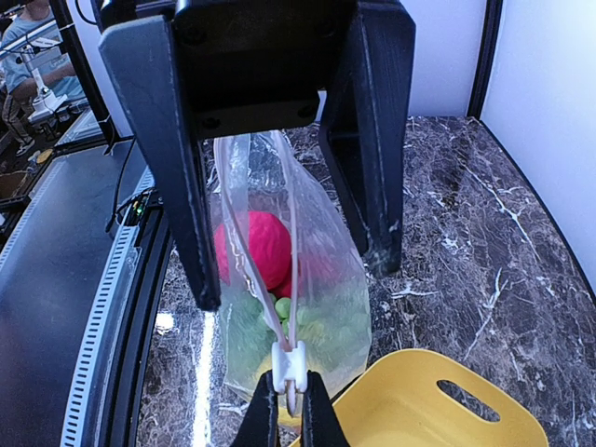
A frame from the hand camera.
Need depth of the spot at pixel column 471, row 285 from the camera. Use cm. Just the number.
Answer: 41.3
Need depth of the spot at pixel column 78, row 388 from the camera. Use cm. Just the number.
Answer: 35.3
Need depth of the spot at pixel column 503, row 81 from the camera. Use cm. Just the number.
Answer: 60.0
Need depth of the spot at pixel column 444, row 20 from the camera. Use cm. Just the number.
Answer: 58.7
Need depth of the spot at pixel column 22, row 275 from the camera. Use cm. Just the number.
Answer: 50.5
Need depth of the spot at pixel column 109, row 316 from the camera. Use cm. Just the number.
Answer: 43.4
